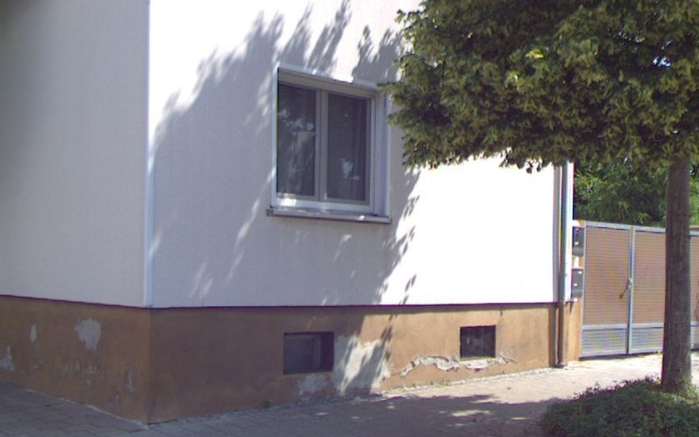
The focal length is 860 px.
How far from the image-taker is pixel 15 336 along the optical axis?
9966 mm

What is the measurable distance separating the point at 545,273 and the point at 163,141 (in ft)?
17.9

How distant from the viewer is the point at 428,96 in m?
7.18

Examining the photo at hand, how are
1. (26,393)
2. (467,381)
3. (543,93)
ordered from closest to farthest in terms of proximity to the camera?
(543,93) → (26,393) → (467,381)

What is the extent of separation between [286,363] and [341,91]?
276cm

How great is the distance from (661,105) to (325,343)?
4.59 m

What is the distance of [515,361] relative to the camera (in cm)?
1048

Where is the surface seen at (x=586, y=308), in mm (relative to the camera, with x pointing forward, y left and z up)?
(11835, -3273, -1193)

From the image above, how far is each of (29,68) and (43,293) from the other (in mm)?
2428

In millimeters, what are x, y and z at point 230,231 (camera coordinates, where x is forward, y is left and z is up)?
(7929, 1091, -124)

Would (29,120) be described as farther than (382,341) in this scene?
Yes

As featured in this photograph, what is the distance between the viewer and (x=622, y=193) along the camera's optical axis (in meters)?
15.9

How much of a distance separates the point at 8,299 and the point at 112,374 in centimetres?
295

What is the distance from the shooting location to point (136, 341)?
24.9 feet

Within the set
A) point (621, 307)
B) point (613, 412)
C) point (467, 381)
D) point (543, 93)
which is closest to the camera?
point (543, 93)

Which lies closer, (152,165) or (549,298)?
(152,165)

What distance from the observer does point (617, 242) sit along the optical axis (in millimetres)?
12263

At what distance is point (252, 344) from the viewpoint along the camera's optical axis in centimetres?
804

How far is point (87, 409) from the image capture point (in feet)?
26.3

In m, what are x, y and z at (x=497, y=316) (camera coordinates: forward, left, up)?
(10.33, -1.78, -1.14)

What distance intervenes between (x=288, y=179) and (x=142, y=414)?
265cm

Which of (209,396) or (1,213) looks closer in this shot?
(209,396)

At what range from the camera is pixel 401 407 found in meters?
8.06
